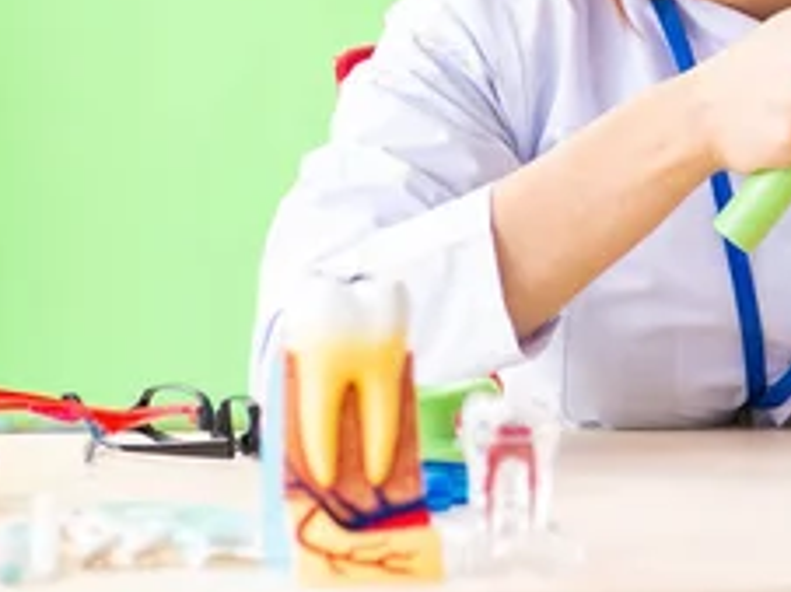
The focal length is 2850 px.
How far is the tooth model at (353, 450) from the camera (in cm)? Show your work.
Opposite edges: (338, 278), (357, 584)
True size ≈ 14.6 cm
Size in the image = √((357 - 338)² + (584 - 278)²) = 307 px
Distance = focal length × true size / size in the image = 2850 × 14.6 / 307 = 135.5 cm
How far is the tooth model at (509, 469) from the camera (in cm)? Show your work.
Opposite edges: (505, 394), (522, 563)
True size ≈ 8.4 cm
Size in the image = √((522 - 505)² + (563 - 394)²) = 170 px
Distance = focal length × true size / size in the image = 2850 × 8.4 / 170 = 140.8 cm
